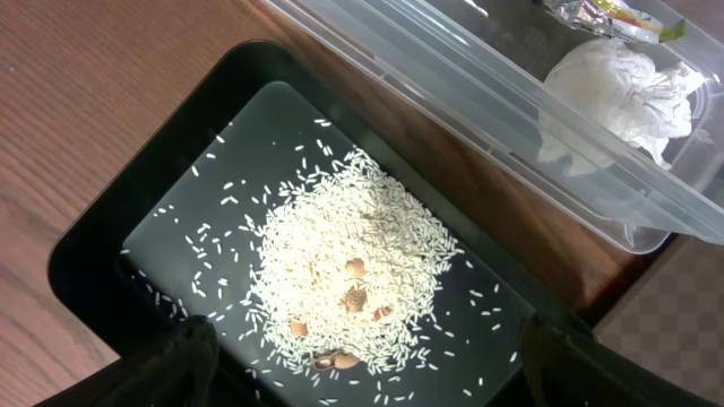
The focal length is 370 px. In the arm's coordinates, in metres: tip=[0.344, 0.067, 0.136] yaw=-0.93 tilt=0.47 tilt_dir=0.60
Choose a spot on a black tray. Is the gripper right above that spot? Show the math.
Black tray: at (260, 92)
Spot straight below the gripper: (358, 259)
Gap right in the picture ≈ -0.065 m
Gap up in the picture ≈ 0.107 m
Picture right, in the arm's axes = (cos(yaw), sin(yaw)) = (cos(-0.93), sin(-0.93)) = (0.598, -0.802)
Picture up, in the arm's axes = (-sin(yaw), cos(yaw)) = (0.802, 0.598)
Move = gap right × picture right + gap up × picture up = -0.065 × (0.598, -0.802) + 0.107 × (0.802, 0.598) = (0.047, 0.116) m
New position = tip + move = (0.344, 0.067) + (0.047, 0.116) = (0.391, 0.183) m
Length of the move = √(0.047² + 0.116²) = 0.125 m
Lined up (within 0.02 m)? 0.125 ≥ 0.02, so no
